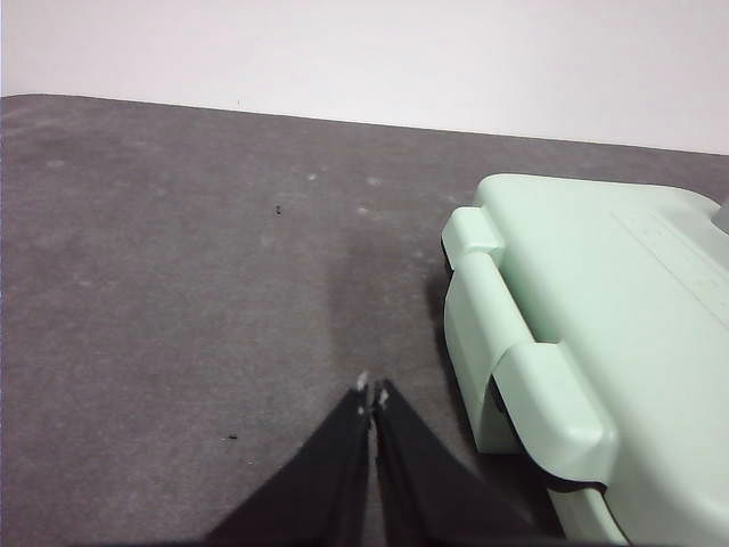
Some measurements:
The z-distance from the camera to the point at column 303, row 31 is 62.7 cm.
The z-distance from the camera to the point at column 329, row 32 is 63.1 cm.
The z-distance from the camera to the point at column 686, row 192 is 35.2 cm.
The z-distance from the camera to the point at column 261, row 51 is 63.5 cm.
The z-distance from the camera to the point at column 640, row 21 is 65.8 cm.
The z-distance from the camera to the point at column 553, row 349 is 20.7 cm.
